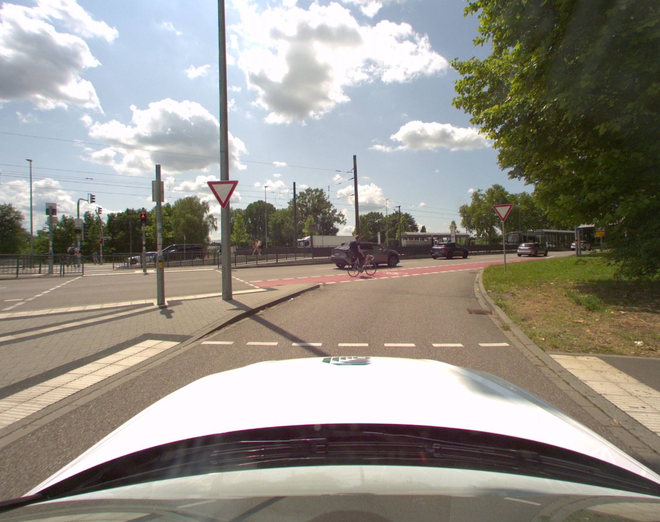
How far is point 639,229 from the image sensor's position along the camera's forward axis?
5.91 metres

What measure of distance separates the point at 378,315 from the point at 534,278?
683 centimetres

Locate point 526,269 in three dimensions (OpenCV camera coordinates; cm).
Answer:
(888, 35, 1287)

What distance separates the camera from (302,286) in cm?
1005

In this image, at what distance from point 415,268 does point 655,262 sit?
11024 mm

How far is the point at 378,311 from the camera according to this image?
6728 millimetres

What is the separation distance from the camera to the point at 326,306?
7437 millimetres

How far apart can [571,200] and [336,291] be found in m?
6.85

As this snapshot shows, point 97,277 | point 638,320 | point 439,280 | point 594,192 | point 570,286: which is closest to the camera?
point 638,320

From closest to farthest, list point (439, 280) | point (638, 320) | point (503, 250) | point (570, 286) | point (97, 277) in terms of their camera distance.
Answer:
point (638, 320)
point (570, 286)
point (439, 280)
point (97, 277)
point (503, 250)

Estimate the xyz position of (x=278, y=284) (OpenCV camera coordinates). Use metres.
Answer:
(-1.96, 0.87, 11.43)

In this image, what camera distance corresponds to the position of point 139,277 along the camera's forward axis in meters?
14.1

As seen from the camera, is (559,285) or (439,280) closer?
(559,285)

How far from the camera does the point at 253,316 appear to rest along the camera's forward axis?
6.60 meters

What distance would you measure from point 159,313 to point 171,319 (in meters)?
0.87

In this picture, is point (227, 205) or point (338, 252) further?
point (338, 252)

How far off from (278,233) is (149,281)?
215 ft

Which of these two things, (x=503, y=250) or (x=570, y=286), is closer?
(x=570, y=286)

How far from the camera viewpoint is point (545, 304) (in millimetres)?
6509

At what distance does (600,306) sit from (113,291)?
13074mm

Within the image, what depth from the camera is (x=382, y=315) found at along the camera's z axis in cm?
639

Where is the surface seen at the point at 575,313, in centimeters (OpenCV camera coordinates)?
(480, 101, 557)

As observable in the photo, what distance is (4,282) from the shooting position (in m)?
12.8
